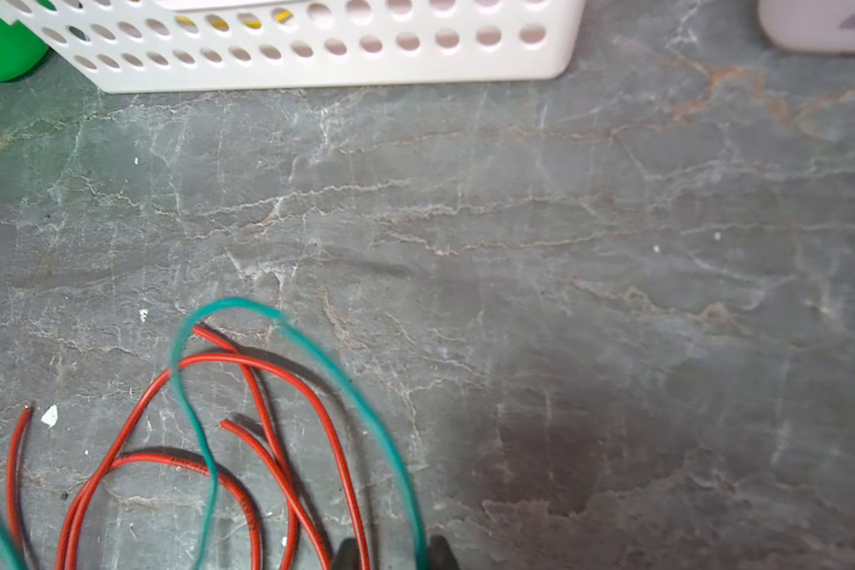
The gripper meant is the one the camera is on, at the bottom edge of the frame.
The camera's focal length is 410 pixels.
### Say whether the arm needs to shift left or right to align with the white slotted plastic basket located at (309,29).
Left

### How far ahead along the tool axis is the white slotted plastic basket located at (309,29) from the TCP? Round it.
Approximately 12 centimetres

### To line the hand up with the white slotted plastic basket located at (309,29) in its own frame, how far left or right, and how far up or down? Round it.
Left: 3 centimetres, up: 11 centimetres

